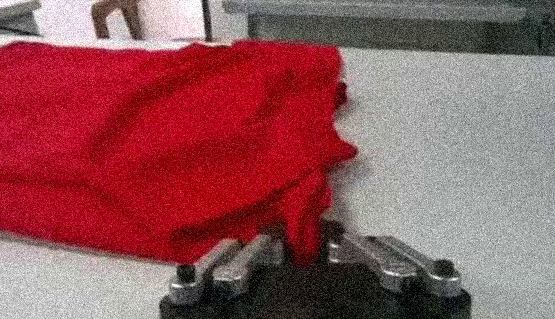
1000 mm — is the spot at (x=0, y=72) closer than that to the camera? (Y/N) Y
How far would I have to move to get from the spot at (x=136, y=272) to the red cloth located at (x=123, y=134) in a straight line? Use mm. 159 mm
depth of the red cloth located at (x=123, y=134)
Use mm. 338 mm
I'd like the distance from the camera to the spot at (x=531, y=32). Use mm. 1052 mm
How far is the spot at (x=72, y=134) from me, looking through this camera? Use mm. 330 mm
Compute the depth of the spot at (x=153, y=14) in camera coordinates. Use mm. 1985 mm
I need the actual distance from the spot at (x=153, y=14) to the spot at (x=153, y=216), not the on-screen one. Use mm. 1984 mm
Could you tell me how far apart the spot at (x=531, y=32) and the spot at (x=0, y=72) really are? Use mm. 1220 mm
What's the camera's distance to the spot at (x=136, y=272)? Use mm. 214 mm
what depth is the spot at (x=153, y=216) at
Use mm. 240 mm
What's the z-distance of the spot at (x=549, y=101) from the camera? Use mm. 379 mm
